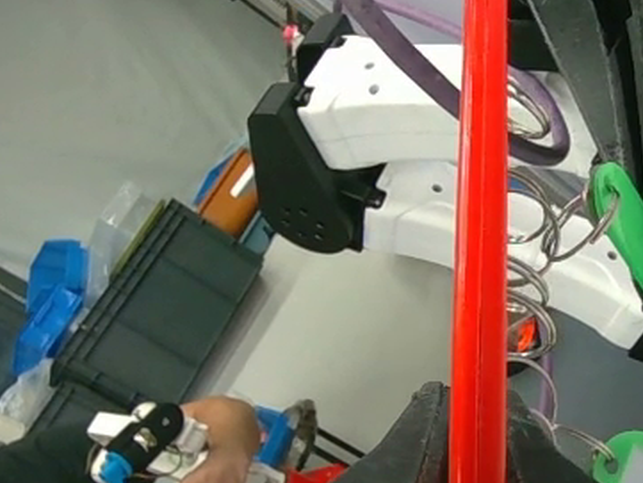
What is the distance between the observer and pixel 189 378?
2382mm

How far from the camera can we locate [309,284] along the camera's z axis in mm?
2540

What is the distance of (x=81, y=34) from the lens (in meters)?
2.956

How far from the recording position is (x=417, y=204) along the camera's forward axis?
482mm

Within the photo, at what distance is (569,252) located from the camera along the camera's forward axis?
46.1cm

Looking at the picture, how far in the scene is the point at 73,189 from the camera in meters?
2.816

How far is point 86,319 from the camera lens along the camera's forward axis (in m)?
2.339

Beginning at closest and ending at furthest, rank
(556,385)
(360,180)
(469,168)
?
(469,168) → (360,180) → (556,385)

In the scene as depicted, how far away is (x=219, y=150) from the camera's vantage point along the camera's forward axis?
9.794ft

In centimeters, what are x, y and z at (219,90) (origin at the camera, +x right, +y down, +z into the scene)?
(-35.3, -55.3, 304.3)

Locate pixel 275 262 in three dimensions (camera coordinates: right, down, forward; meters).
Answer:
(-0.135, 0.072, 2.569)

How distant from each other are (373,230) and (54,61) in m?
2.645

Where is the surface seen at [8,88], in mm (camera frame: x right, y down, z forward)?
(-1004, -496, 2851)

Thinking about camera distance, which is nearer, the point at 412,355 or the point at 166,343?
the point at 166,343

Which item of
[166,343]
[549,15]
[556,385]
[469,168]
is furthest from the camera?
[166,343]

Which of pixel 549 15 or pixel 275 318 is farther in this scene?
pixel 275 318

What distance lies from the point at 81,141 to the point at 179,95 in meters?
0.376

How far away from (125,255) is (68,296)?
0.192 m

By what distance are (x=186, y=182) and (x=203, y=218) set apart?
415 mm

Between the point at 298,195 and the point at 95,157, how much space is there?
2.497m

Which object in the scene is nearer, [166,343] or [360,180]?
[360,180]

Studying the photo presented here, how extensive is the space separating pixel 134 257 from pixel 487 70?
2393 millimetres

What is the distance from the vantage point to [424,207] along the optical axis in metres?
0.482
